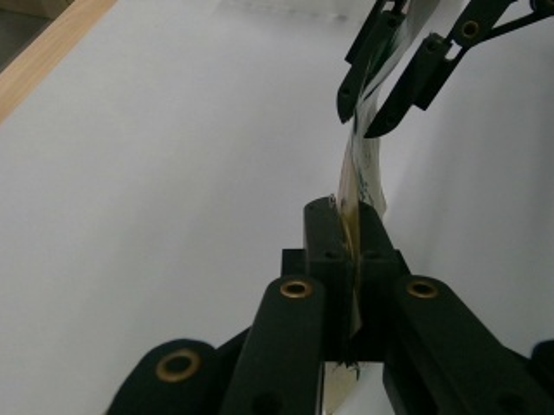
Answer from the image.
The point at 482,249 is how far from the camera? Depth: 23.7cm.
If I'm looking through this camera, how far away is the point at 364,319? I'd estimate 8.2cm.
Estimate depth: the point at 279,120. Depth: 31.5cm.
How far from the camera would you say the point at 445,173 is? Looks like 26.6cm.
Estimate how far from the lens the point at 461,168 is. The camera is 26.6cm from the point at 461,168.
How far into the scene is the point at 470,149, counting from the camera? Its depth is about 27.3cm.
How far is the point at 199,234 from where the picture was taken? Estimated at 27.5cm.
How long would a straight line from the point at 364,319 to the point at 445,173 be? Looks like 21.7cm.
